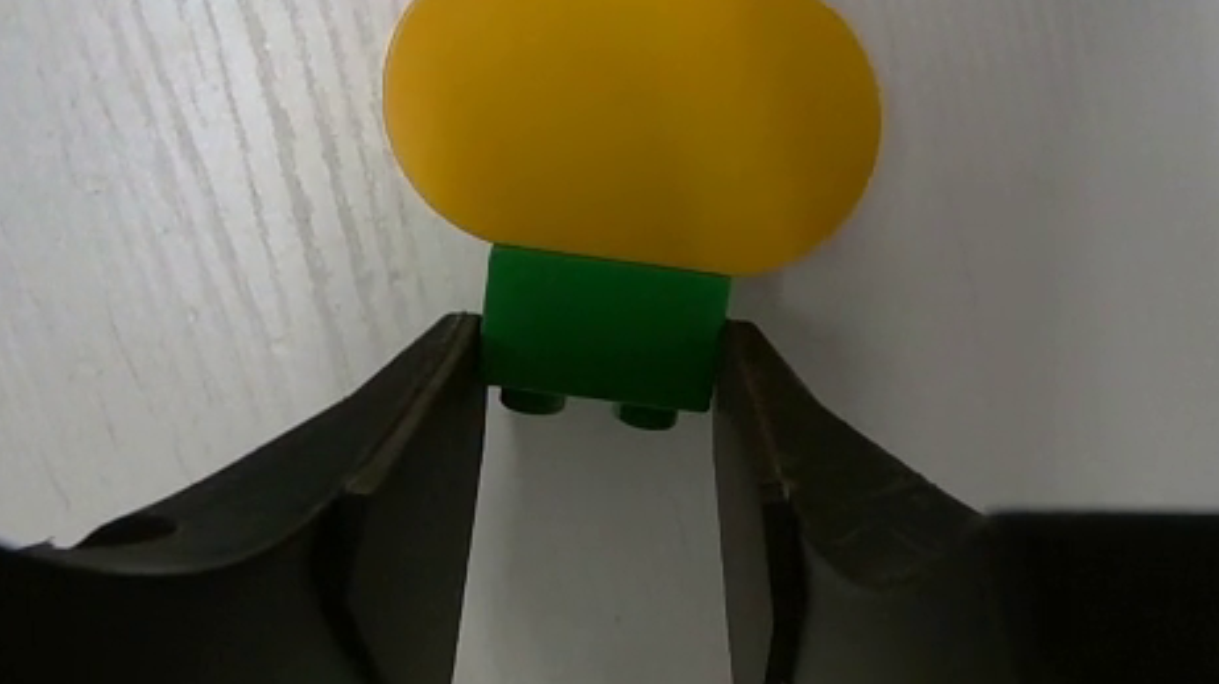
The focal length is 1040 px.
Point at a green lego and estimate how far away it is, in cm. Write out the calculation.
Location: (584, 326)
Endpoints: (592, 397), (610, 263)
Apparent size = sqrt((610 - 592)**2 + (397 - 263)**2) = 135 px
Physical size ~ 1.9 cm
Depth = focal length * physical size / apparent size = 1040 * 1.9 / 135 = 14.6 cm
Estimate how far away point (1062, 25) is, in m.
0.17
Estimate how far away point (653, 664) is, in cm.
18.1
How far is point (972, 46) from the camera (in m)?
0.17
